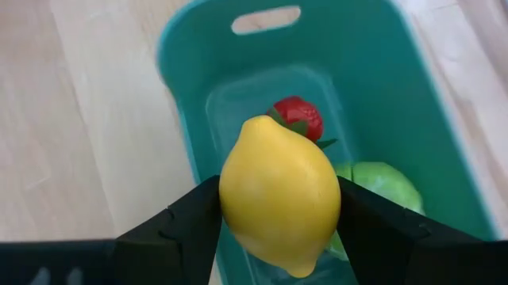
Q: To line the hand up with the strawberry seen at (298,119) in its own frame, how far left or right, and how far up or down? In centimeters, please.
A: Shift 1.1 centimeters right and 2.4 centimeters up.
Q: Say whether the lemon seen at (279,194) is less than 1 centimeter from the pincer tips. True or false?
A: False.
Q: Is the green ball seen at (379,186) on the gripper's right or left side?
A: The green ball seen at (379,186)? right.
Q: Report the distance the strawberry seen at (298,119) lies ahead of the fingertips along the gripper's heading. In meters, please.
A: Around 0.028 meters to go.
